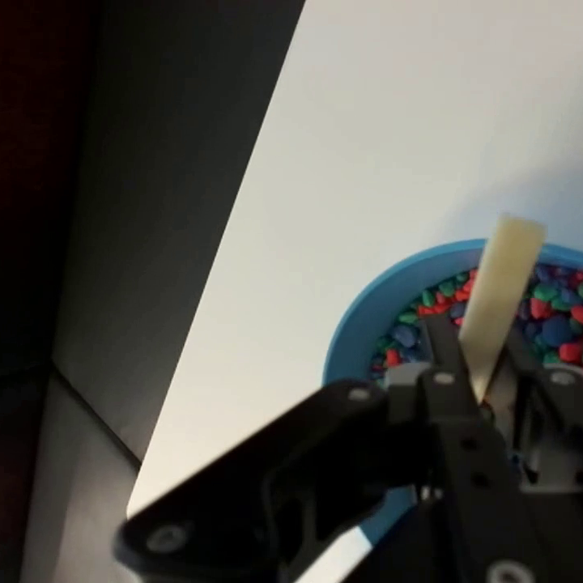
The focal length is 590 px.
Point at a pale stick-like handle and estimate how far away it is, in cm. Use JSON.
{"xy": [513, 244], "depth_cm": 13.8}
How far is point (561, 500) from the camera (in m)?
0.094
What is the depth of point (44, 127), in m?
0.831
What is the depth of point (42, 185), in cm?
89.1
